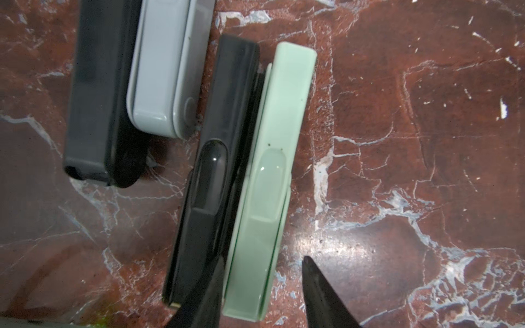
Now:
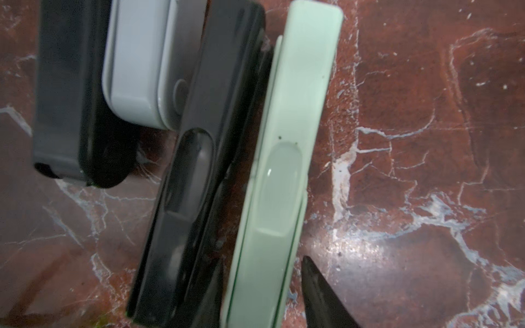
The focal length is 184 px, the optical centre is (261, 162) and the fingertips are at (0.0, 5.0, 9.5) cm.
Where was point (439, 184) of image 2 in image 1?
[398, 181]
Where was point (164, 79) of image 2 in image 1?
[178, 97]
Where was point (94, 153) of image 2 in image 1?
[116, 158]
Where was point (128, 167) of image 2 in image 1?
[140, 170]
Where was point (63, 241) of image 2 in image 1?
[76, 237]
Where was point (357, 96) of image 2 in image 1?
[333, 111]
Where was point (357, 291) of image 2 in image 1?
[335, 272]
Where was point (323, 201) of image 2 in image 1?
[306, 197]
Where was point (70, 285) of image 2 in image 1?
[83, 277]
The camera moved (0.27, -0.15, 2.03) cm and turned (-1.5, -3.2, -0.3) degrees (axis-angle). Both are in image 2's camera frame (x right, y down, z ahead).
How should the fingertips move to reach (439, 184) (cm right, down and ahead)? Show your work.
Same point in image 1: (398, 181)
Lens distortion: small
Corrected for the turn = (398, 181) rotated by (1.5, 3.2, 0.3) degrees = (414, 178)
Parallax in x = 414 - 439 = -25 px
Pixels from centre = 414 - 261 = 153 px
Depth = (focal length * move right - pixels from centre * move ahead) / parallax = (184 * 0.27 - 153 * 2.03) / (-25) = (49.68 - 310.59) / (-25) = -260.91 / (-25) = 10.4 cm
Right of the camera = (x - centre x) * depth / focal length = (439 - 261) * 10.4 / 184 = 10.1 cm
Down from the camera = (y - centre y) * depth / focal length = (184 - 162) * 10.4 / 184 = 1.2 cm
Offset = (right, down, depth) - fingertips = (10.1, 1.2, 10.4) - (0.0, 5.0, 9.5) = (10.1, -3.8, 0.9) cm
Between the fingers? no
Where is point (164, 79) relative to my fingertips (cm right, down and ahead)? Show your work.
Same point in image 1: (178, 97)
Lens distortion: small
Corrected for the turn = (178, 97) rotated by (1.5, 3.2, 0.3) degrees = (190, 93)
Parallax in x = 190 - 164 = 26 px
Pixels from centre = 190 - 261 = -71 px
Depth = (focal length * move right - pixels from centre * move ahead) / parallax = (184 * 0.27 - (-71) * 2.03) / 26 = (49.68 - (-144.13)) / 26 = 193.81 / 26 = 7.5 cm
Right of the camera: about -3.9 cm
Down from the camera: about -3.2 cm
Offset = (right, down, depth) - fingertips = (-3.9, -3.2, 7.5) - (0.0, 5.0, 9.5) = (-3.9, -8.2, -2.0) cm
Between the fingers? no
